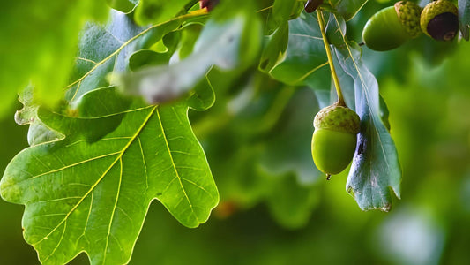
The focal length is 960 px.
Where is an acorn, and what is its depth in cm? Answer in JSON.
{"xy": [334, 139], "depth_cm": 35.4}
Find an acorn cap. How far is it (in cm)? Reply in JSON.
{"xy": [338, 119], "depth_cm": 35.8}
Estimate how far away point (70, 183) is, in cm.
39.2
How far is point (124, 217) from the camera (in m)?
0.405
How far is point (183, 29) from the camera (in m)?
0.359
